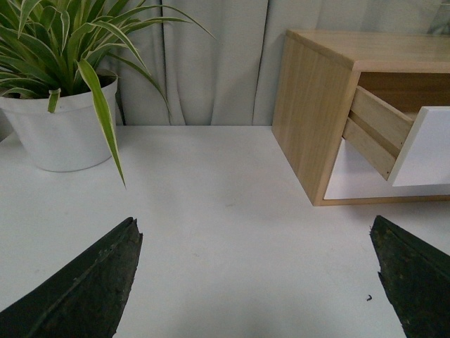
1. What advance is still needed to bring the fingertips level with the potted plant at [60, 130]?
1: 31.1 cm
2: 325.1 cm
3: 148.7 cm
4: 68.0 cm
1
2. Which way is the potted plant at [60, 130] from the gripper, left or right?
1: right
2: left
2
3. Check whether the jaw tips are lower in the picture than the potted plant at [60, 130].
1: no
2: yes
2
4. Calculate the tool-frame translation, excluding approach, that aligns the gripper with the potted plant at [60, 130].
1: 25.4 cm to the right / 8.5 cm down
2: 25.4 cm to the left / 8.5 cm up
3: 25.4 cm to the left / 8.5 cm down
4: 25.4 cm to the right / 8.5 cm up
3
